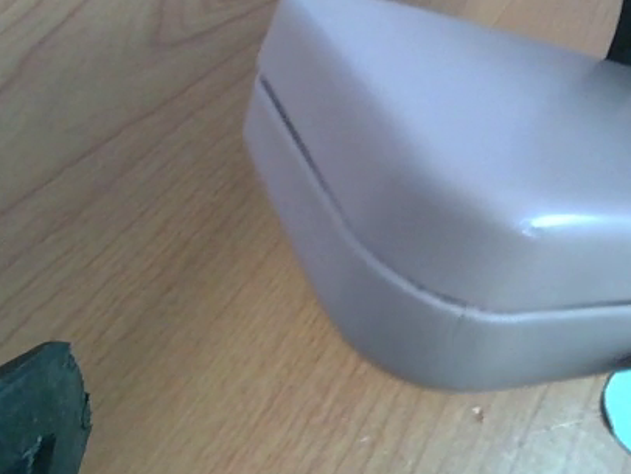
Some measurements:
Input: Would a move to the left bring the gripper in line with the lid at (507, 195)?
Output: no
